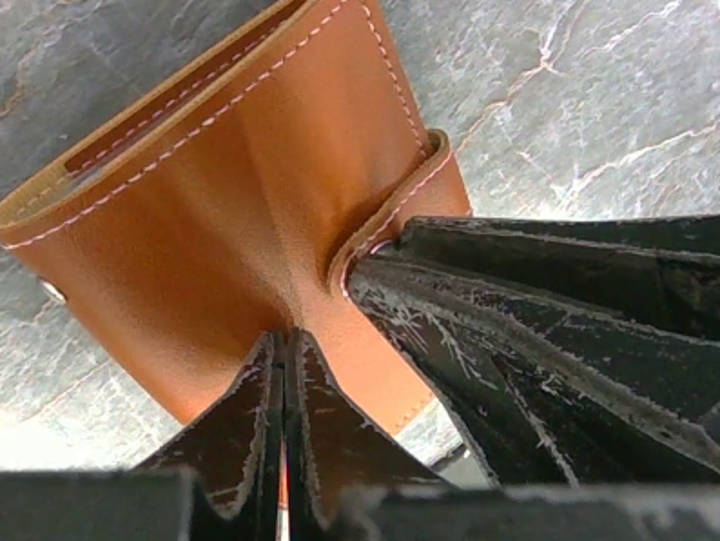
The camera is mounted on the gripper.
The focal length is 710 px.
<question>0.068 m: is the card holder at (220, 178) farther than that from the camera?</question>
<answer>yes</answer>
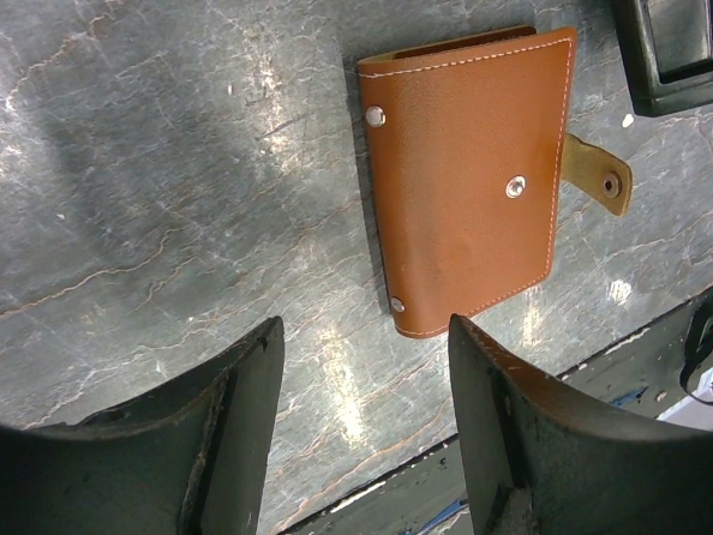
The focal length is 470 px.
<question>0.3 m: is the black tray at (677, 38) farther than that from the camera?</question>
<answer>no</answer>
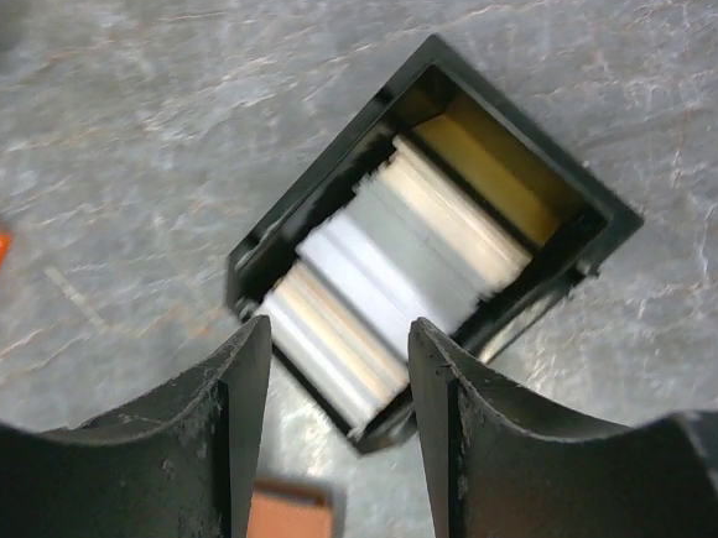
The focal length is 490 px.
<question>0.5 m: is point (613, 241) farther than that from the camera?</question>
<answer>no</answer>
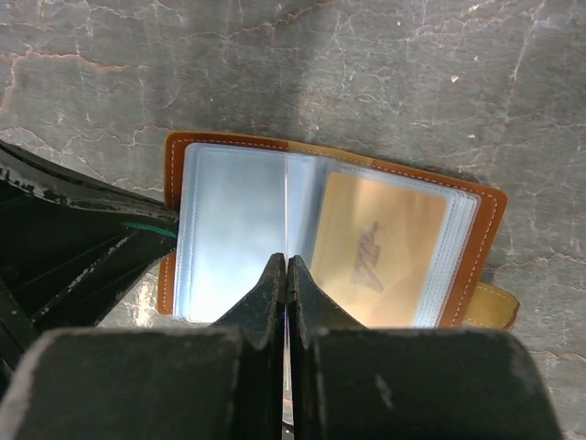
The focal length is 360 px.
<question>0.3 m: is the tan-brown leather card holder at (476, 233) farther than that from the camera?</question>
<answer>no</answer>
